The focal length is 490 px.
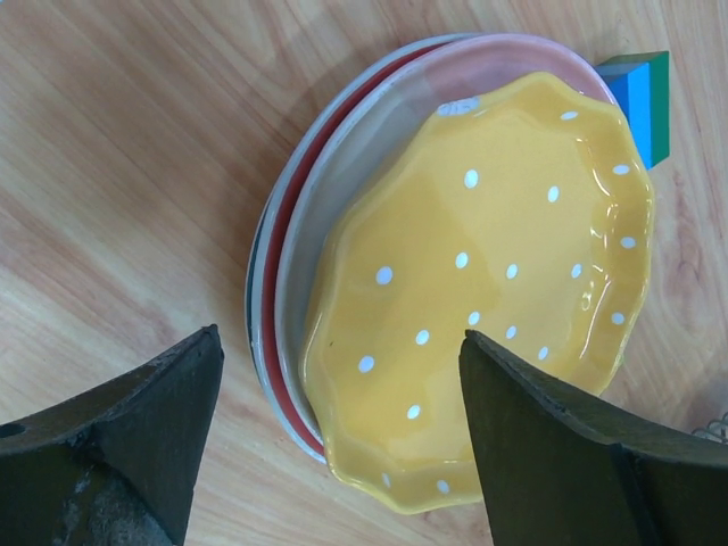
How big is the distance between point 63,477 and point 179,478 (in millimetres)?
49

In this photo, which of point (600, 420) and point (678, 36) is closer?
point (600, 420)

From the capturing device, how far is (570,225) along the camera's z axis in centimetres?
23.8

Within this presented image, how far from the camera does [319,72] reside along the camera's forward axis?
0.677 feet

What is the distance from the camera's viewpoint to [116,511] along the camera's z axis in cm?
7.6

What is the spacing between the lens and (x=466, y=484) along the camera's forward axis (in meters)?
0.243

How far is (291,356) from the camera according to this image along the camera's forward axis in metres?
0.177

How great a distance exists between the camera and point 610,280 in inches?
10.32

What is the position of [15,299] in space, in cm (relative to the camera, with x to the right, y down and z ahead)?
(-12.3, 0.9, 16.7)

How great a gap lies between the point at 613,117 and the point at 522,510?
175mm

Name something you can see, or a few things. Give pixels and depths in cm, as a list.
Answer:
- yellow plate [491, 273]: 22.0 cm
- blue-green block [645, 97]: 28.2 cm

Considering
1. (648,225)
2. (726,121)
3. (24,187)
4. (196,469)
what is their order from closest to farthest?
(196,469) → (24,187) → (648,225) → (726,121)

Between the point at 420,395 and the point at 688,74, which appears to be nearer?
the point at 420,395

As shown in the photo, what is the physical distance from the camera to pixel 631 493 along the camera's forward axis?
0.204 ft

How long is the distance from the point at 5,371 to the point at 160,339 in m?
0.055

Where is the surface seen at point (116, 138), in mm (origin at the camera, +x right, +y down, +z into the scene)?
(-88, -48, 172)

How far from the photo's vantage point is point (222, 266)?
0.206m

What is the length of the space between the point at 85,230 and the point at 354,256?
0.321ft
